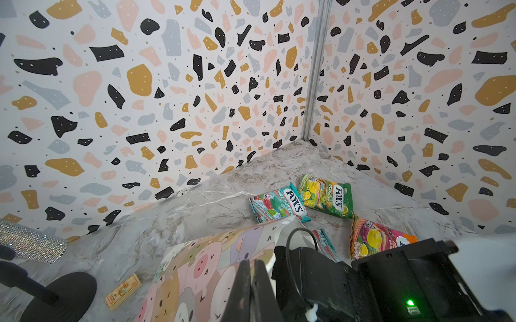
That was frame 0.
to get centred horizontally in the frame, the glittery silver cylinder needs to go right.
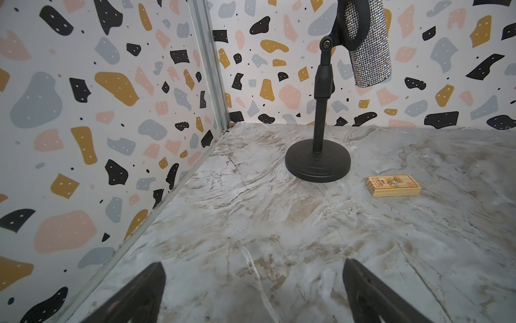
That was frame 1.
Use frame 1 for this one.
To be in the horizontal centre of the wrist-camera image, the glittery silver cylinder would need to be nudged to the left.
